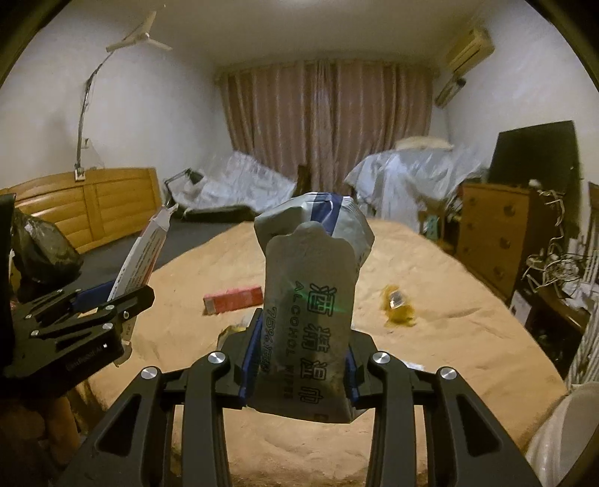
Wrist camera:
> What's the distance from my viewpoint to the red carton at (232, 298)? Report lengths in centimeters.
Approximately 46.2 cm.
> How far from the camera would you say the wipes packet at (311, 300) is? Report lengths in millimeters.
Approximately 79 mm.
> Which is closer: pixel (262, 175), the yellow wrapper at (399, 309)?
The yellow wrapper at (399, 309).
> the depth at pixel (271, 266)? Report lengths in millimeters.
Approximately 89 mm.
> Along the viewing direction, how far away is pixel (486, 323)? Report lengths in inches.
Approximately 12.6 in.
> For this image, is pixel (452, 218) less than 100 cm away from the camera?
No.
